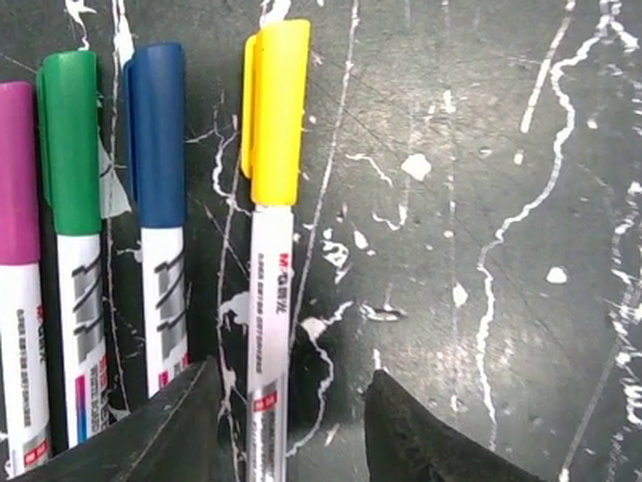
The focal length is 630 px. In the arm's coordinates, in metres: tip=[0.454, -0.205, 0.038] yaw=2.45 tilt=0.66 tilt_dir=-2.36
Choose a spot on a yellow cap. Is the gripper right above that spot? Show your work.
Yellow cap: pixel (277, 50)
Where the gripper would land: (286, 363)
Offset right in the image ≈ -0.002 m
Offset up in the image ≈ 0.075 m
Image right, in the arm's axes = (cos(yaw), sin(yaw)) = (cos(2.45), sin(2.45)) = (-0.770, 0.638)
Image up, in the arm's axes = (-sin(yaw), cos(yaw)) = (-0.638, -0.770)
Move = offset right × image right + offset up × image up = -0.002 × (-0.770, 0.638) + 0.075 × (-0.638, -0.770) = (-0.046, -0.059) m
New position = tip + move = (0.454, -0.205) + (-0.046, -0.059) = (0.408, -0.264) m
Distance to move = √((-0.046)² + (-0.059)²) = 0.075 m
Lined up (within 0.02 m)? 0.075 ≥ 0.02, so no
